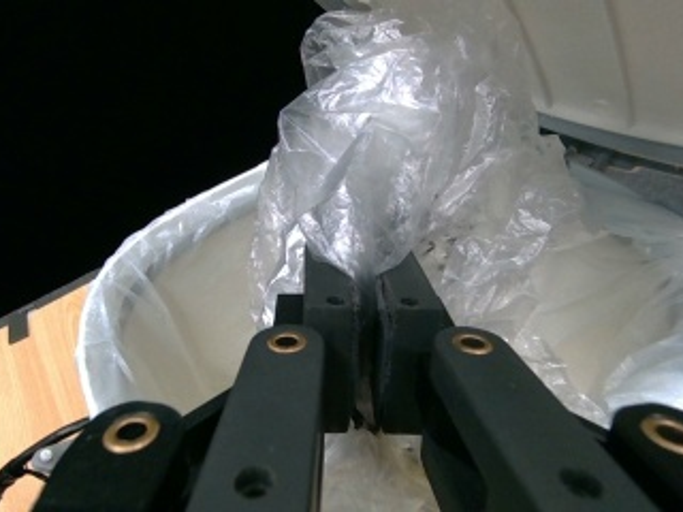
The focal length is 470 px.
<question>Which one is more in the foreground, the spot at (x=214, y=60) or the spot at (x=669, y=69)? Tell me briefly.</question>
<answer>Should be the spot at (x=669, y=69).</answer>
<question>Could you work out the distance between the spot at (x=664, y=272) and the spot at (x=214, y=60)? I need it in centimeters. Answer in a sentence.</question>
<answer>They're about 103.3cm apart.</answer>
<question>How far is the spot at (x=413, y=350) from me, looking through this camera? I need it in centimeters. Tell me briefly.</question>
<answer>8.1cm from the camera.</answer>
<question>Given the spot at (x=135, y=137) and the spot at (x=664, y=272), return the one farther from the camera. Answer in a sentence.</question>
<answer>I'd go with the spot at (x=135, y=137).</answer>
